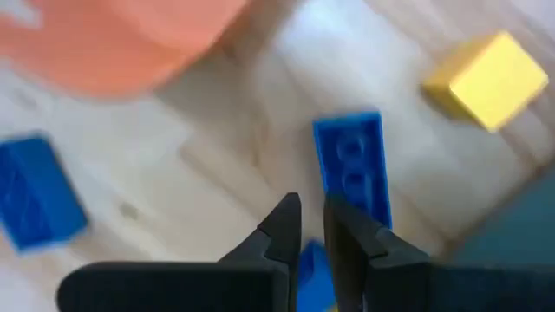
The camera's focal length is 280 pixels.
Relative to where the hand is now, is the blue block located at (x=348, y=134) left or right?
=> I'm going with right.
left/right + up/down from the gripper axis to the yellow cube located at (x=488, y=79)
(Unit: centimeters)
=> You'd move 7.7 centimeters right and 4.6 centimeters up.
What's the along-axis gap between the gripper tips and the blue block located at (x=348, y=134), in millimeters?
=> Around 36 millimeters forward.
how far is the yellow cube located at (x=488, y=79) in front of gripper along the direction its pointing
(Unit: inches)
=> Approx. 1.0 inches.
